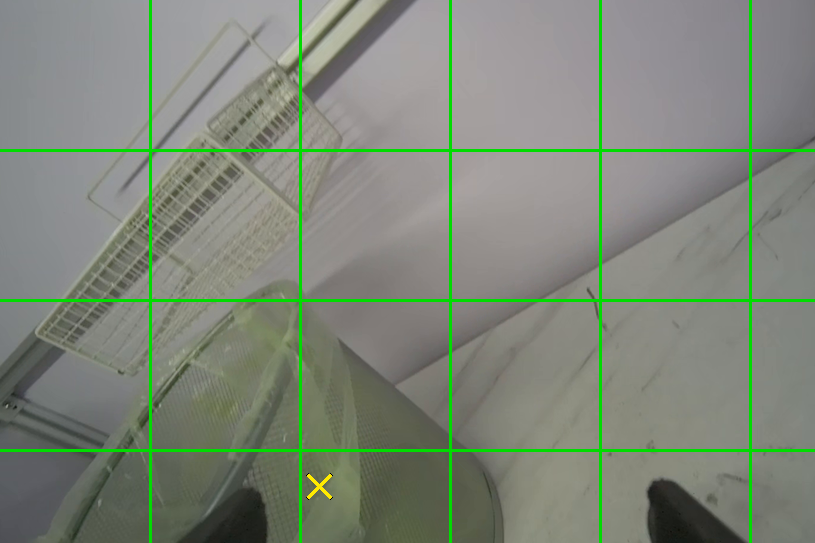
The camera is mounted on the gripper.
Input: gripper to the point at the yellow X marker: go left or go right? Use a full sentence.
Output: Relative to the gripper, the point at the yellow X marker is on the left.
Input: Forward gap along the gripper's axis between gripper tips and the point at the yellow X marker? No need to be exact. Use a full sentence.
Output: The gripper's remaining advance to be level with the point at the yellow X marker is 4 in.
